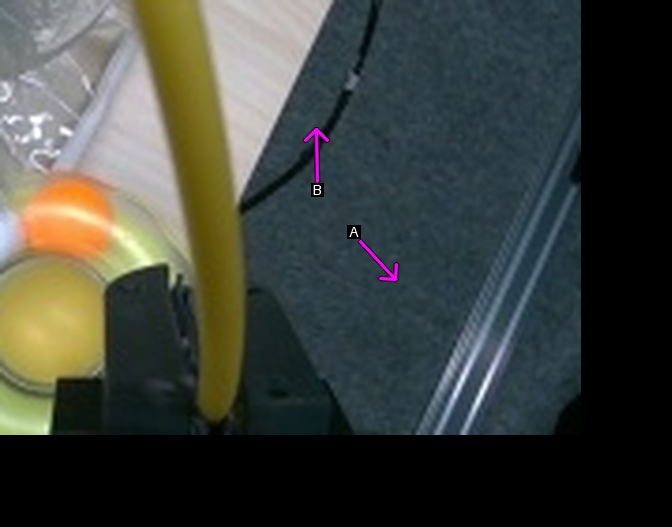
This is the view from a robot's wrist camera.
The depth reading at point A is 1.29 metres.
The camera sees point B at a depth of 1.26 metres.
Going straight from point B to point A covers 0.26 metres.
